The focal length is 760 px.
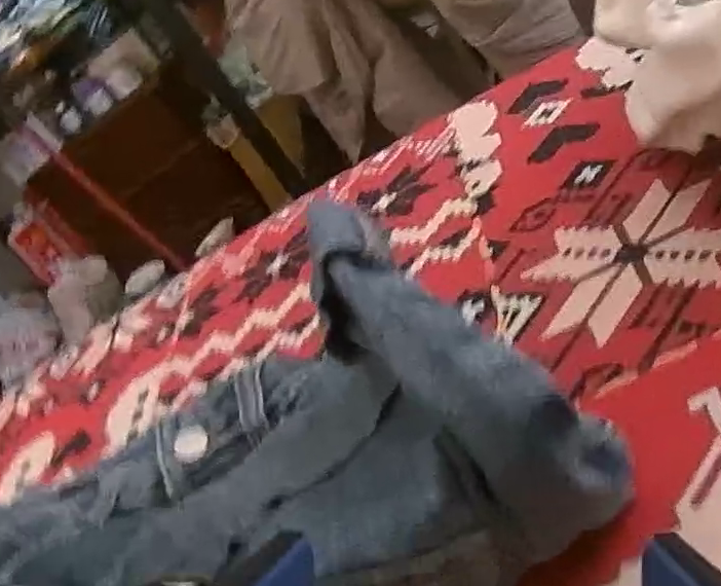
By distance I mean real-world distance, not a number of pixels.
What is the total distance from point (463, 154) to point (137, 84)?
4.975ft

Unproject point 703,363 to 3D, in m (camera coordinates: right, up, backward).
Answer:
(0.114, -0.022, -0.235)

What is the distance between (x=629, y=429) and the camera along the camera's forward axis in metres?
0.24

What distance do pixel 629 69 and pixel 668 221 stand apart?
15.9cm

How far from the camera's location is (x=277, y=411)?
0.31 m

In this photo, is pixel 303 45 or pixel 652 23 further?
pixel 303 45

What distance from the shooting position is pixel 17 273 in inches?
92.48

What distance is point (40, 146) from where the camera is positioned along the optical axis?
1.80 metres

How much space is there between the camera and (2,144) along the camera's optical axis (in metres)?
1.83

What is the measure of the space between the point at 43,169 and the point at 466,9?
4.227 feet

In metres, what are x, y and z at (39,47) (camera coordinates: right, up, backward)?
(-0.785, 0.593, -1.659)

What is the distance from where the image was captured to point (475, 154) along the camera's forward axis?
0.45 meters

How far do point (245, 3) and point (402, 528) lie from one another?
1.03m

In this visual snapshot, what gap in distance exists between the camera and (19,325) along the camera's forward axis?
2.13m

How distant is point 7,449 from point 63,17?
1393mm

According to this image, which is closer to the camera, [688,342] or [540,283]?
[688,342]

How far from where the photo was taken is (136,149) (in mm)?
1813

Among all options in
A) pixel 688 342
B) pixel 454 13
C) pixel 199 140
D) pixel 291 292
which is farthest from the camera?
pixel 199 140

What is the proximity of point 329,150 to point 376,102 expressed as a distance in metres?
0.79

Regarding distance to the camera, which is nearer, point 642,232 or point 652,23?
point 652,23

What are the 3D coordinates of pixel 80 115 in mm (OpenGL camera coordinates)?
(-723, 457, -1827)

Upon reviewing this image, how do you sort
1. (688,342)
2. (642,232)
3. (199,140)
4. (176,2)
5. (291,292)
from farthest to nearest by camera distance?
(199,140)
(176,2)
(291,292)
(642,232)
(688,342)

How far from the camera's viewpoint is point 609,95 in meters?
0.41
